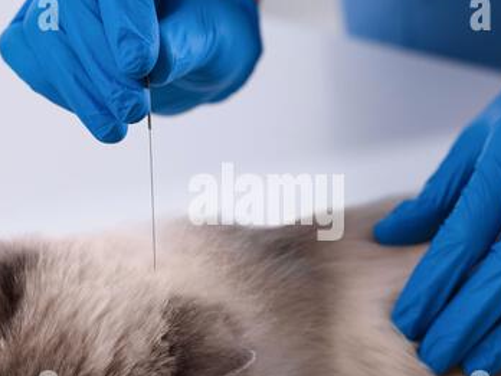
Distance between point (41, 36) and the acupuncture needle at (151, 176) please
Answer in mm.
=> Best guess: 60 millimetres.
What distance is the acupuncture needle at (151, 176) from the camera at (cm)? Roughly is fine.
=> Roughly 40 centimetres from the viewpoint.
